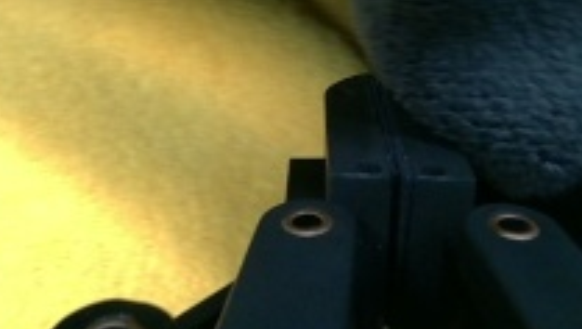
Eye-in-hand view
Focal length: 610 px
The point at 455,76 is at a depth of 8.5 centimetres.
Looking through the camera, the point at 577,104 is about 8.1 centimetres away.
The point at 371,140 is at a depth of 8.4 centimetres.
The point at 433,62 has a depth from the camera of 8.5 centimetres.
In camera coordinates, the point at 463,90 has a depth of 8.4 centimetres.
